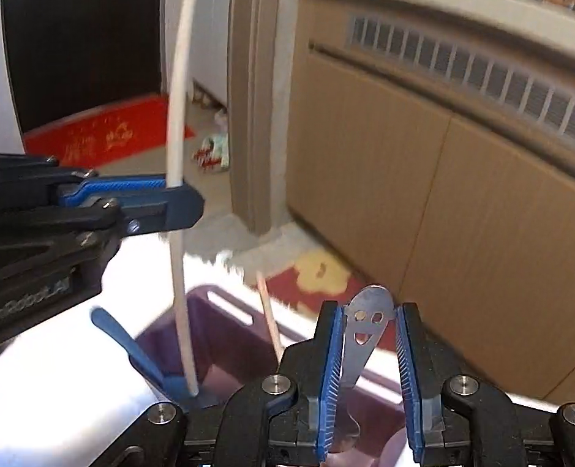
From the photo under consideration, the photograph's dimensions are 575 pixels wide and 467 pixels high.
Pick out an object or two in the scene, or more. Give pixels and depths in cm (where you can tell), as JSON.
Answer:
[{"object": "blue utensil", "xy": [133, 348], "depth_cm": 23.9}, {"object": "holder", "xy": [219, 348], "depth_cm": 30.6}, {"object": "thin wooden stick", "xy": [267, 311], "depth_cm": 25.0}, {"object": "metal spoon handle", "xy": [361, 338]}]

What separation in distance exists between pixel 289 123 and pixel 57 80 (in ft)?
5.56

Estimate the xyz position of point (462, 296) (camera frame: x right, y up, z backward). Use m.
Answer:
(0.369, -0.140, -0.736)

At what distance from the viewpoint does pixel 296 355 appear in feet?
0.32

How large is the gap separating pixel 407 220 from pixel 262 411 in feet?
2.55

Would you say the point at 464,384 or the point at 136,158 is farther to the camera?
the point at 136,158

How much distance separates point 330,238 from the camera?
43.82 inches

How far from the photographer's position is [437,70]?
58.9 cm

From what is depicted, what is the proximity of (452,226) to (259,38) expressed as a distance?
2.108 ft

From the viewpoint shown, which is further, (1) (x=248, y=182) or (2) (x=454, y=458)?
(1) (x=248, y=182)

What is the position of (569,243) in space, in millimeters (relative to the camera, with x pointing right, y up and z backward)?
(446, -22, -482)

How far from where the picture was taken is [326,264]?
116.9 centimetres

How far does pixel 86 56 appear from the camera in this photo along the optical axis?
5.996 feet

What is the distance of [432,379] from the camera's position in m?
0.08

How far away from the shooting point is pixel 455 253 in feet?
2.33

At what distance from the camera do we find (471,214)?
2.109 ft

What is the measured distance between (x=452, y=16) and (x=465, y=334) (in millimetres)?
672

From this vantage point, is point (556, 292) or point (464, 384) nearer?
point (464, 384)
